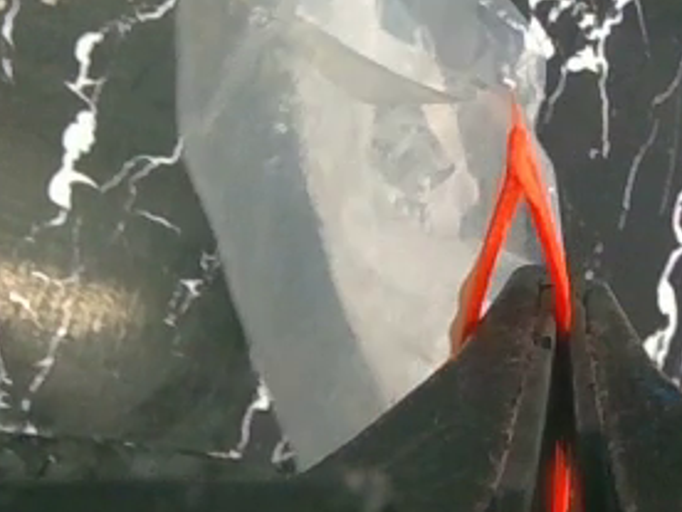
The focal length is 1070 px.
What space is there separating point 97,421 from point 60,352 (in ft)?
0.093

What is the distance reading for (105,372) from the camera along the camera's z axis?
0.365m

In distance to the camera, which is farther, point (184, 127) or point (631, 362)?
point (184, 127)

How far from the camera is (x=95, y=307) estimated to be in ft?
1.169

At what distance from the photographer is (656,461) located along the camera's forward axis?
0.266 ft

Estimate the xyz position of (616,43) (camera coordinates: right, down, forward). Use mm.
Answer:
(122, -94, 456)

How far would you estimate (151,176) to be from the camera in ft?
1.162

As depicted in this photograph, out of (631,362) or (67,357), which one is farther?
(67,357)

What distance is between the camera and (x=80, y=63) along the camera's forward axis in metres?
0.332

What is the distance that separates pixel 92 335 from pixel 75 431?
32 mm

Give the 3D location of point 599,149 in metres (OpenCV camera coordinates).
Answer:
(0.116, -0.047, 0.466)

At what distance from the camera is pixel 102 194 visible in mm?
347

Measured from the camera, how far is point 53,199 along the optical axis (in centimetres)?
33.9

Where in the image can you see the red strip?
(505, 221)

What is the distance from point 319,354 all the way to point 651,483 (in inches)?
12.86

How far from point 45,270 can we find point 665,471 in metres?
0.288

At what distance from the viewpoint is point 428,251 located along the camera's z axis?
42.1 cm

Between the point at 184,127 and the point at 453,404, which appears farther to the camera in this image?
the point at 184,127
